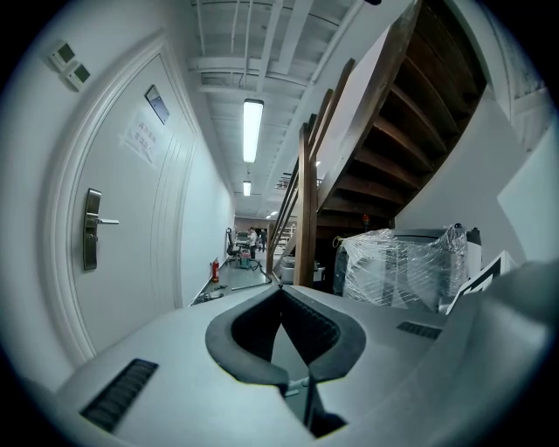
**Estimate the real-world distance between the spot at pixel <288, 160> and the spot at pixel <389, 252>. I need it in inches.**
117.1 inches.

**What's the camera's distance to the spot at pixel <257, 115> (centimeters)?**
136.9 centimeters.

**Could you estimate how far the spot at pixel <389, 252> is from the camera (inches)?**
22.3 inches.

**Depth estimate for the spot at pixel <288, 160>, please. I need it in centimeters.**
300.3 centimeters.

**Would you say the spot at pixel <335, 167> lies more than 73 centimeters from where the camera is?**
Yes.

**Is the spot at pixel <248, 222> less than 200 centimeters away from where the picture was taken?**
No.

